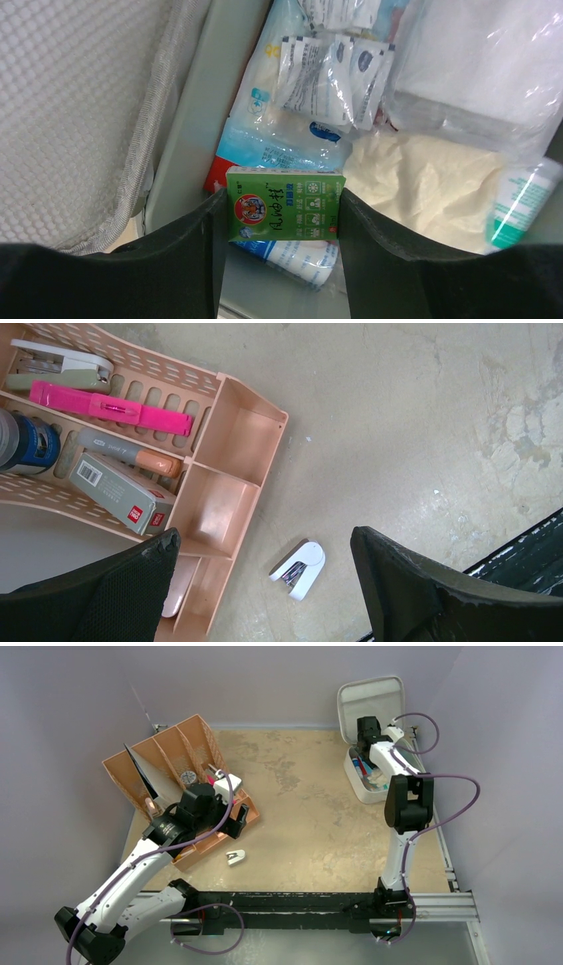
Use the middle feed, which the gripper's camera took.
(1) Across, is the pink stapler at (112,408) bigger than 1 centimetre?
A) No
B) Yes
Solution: B)
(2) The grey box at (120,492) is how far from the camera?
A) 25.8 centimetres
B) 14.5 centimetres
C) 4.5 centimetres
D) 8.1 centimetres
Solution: A)
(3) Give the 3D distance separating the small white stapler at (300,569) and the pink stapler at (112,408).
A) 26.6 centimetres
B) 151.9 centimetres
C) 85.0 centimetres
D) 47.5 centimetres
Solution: A)
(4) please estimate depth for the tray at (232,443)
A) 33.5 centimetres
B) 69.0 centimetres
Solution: A)
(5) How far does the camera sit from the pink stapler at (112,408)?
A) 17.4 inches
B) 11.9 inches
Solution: B)
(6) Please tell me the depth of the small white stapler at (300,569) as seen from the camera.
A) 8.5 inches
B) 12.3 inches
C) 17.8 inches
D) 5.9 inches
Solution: B)
